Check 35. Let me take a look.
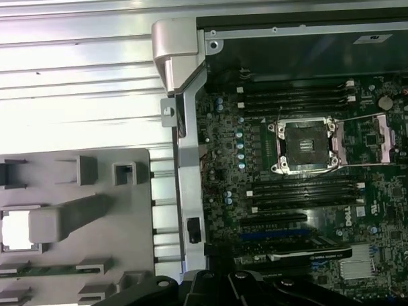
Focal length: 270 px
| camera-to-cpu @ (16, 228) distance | 0.345 m |
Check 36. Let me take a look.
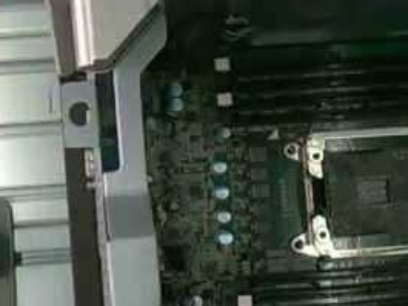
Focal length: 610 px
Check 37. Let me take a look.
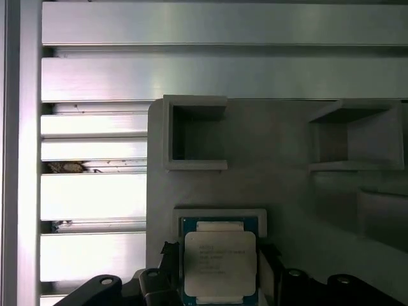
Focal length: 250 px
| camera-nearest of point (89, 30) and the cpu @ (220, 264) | The cpu @ (220, 264) |
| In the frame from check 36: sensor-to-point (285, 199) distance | 0.372 m |
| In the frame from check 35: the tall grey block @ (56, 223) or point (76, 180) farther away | Point (76, 180) |
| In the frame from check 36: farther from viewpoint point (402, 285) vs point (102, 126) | Point (402, 285) |
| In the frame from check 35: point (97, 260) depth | 0.352 m |
